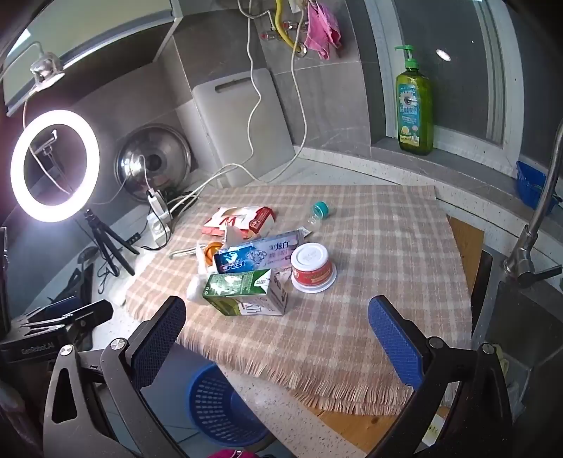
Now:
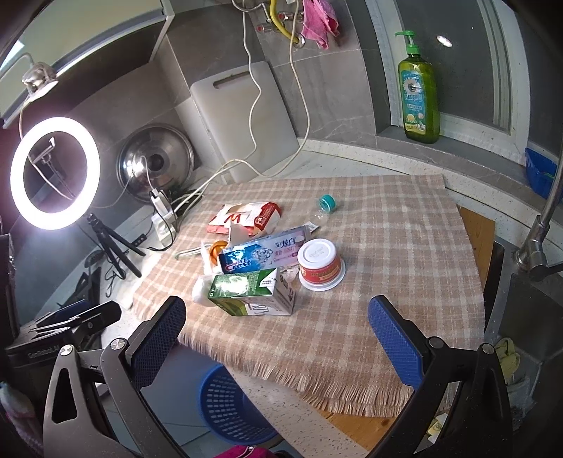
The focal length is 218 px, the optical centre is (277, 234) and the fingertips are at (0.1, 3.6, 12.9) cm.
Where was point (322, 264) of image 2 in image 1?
[315, 267]
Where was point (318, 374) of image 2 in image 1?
[309, 372]
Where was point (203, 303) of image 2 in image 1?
[198, 301]
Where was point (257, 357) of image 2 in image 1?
[250, 355]
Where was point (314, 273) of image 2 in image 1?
[306, 275]
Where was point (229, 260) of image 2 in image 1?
[224, 260]
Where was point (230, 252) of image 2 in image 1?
[225, 253]
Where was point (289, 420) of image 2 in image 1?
[279, 418]
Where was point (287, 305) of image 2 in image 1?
[279, 306]
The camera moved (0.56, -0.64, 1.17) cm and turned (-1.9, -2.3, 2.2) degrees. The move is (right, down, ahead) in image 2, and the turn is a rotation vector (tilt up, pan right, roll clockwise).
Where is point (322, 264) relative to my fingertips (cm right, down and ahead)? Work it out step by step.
Match in image 1: (315, 267)
Lens distortion: small
With the camera's turn undone = (315, 267) rotated by (1.9, 2.3, -2.2) degrees = (325, 258)
Disparity in y = 258 - 264 = -6 px, too small to triangulate
Estimated depth ~ 28.0 cm
Right of the camera ~ 5.9 cm
Down from the camera ~ 4.0 cm
Offset = (right, down, depth) - fingertips = (5.9, 4.0, 28.0) - (0.1, 3.6, 12.9) = (5.8, 0.4, 15.1) cm
Would the fingertips close on that exact spot? no
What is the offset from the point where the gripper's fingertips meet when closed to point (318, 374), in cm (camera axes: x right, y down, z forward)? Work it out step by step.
Match in image 1: (309, 372)
Lens distortion: too large to triangulate
Estimated depth ~ 20.7 cm
Right of the camera ~ 4.7 cm
Down from the camera ~ 15.9 cm
Offset = (right, down, depth) - fingertips = (4.7, 15.9, 20.7) - (0.1, 3.6, 12.9) = (4.6, 12.3, 7.8) cm
Would the fingertips close on that exact spot? no
